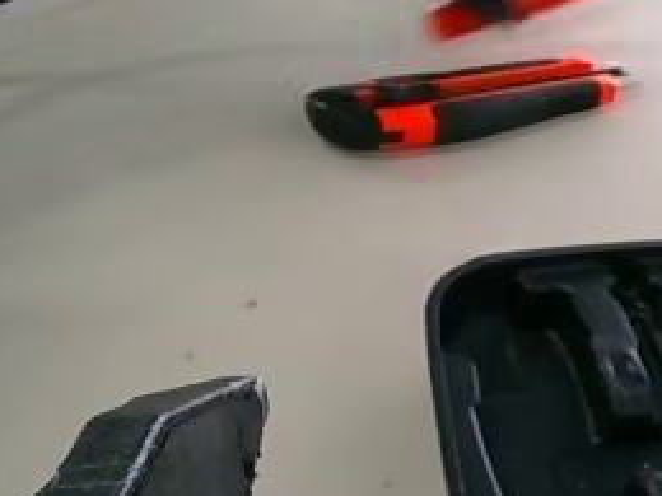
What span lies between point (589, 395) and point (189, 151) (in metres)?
0.184

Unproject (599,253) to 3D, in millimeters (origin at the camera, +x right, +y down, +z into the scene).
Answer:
(86, 1, 318)

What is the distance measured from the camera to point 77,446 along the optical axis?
0.255 feet

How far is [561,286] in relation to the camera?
0.314 m

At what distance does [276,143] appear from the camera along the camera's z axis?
406mm

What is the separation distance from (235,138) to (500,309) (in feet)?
0.455

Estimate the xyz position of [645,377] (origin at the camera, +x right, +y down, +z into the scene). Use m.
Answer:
(0.094, 0.038, 0.290)

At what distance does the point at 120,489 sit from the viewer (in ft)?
0.232

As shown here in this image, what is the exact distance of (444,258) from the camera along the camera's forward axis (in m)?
0.355

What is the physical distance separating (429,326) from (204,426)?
0.693ft

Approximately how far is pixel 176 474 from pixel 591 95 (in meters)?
0.378

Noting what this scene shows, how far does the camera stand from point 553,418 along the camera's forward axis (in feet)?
0.965

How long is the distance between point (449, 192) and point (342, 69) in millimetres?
91

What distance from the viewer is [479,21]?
0.429 m

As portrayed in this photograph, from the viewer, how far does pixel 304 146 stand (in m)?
0.406

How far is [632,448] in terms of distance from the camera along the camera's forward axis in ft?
0.937

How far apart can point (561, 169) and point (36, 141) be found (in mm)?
197

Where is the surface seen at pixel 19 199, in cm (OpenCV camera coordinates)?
(-10.5, -1.5, 37.6)
